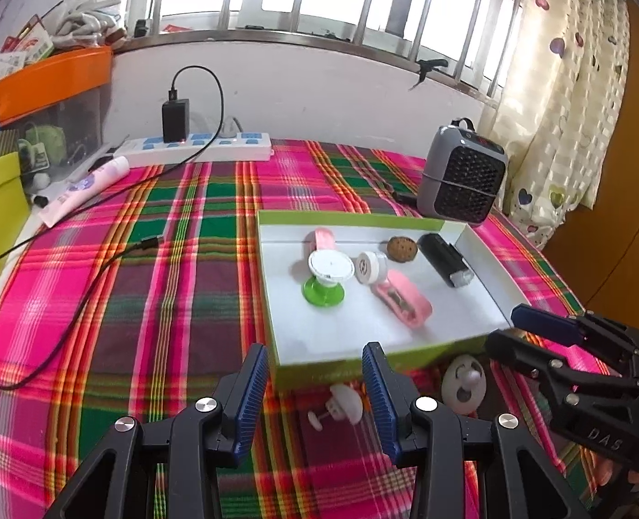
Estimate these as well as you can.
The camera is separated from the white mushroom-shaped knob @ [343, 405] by 13.6 cm.
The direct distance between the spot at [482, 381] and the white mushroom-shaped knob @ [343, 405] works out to 10.7 cm.
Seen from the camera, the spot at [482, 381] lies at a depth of 16.3 cm.
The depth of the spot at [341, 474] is 12.3 cm.
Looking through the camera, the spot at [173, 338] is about 16.8 cm away.
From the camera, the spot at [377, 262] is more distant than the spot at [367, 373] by 12.3 cm.
